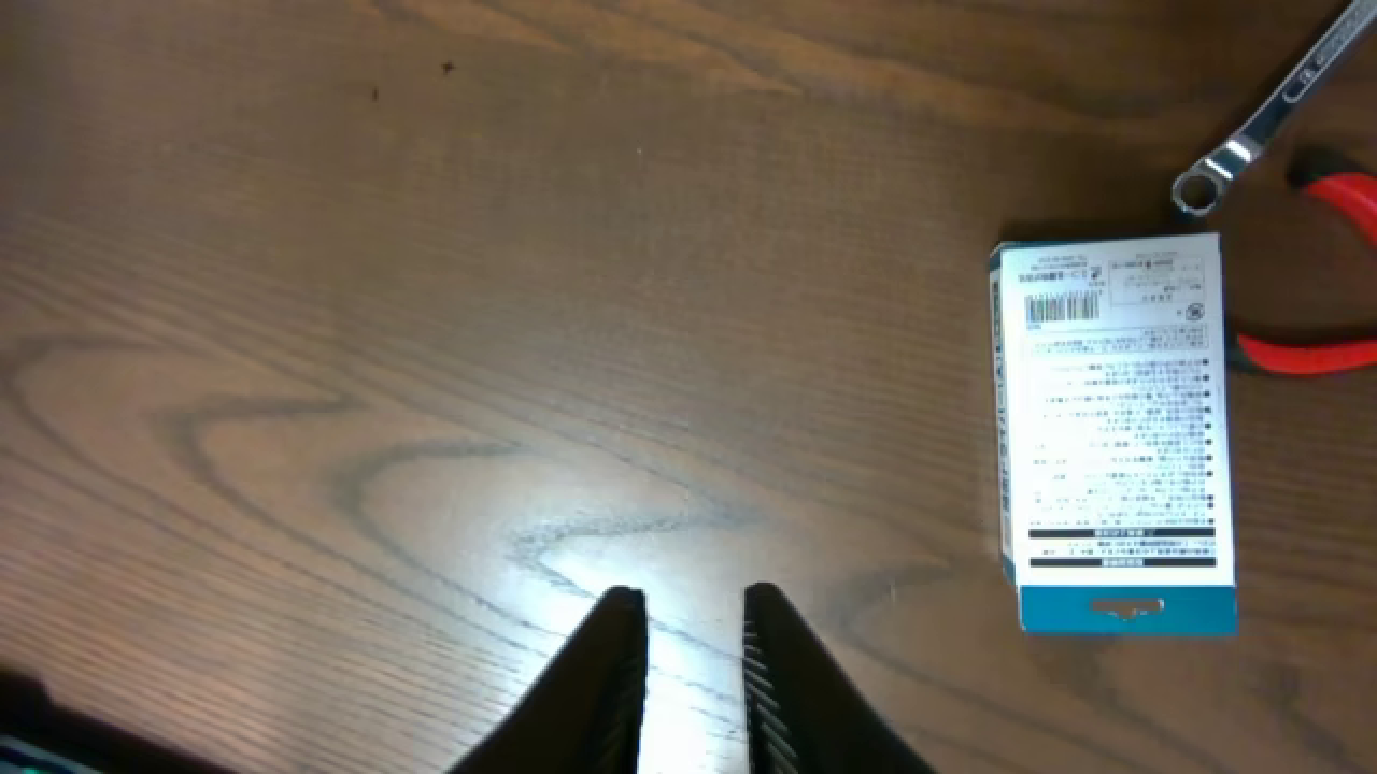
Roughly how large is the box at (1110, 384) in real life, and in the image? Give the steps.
Real size ≈ 14.6 cm
Edge pixels: (1104, 241), (1122, 632)
Apparent size = √((1122 - 1104)² + (632 - 241)²) = 391 px
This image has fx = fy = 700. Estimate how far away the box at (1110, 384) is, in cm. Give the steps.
Distance = focal length × real size / apparent size = 700 × 14.6 / 391 = 26.1 cm
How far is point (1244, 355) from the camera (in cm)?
26.3
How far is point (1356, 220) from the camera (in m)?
0.262
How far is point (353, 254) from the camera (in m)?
0.332
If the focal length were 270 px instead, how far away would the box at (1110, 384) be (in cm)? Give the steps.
Distance = focal length × real size / apparent size = 270 × 14.6 / 391 = 10.1 cm
